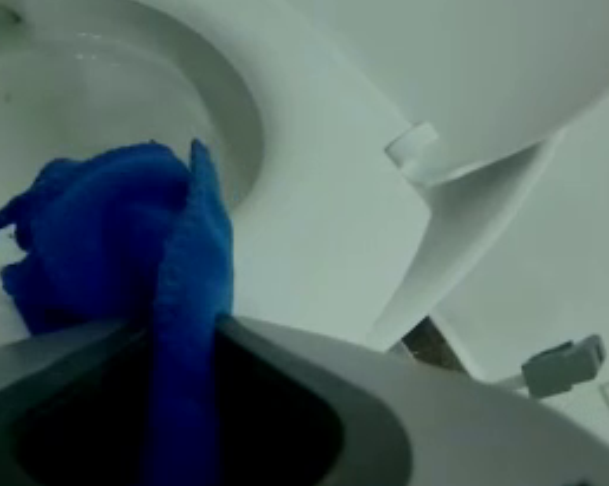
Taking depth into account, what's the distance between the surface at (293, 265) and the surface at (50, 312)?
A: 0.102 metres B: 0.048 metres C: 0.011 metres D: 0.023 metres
A
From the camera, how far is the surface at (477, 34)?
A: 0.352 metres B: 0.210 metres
B
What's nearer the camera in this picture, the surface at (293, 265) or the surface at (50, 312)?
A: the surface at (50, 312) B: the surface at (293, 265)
A
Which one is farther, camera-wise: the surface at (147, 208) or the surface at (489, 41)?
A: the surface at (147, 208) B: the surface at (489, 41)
B
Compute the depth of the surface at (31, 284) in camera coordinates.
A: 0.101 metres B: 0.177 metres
A
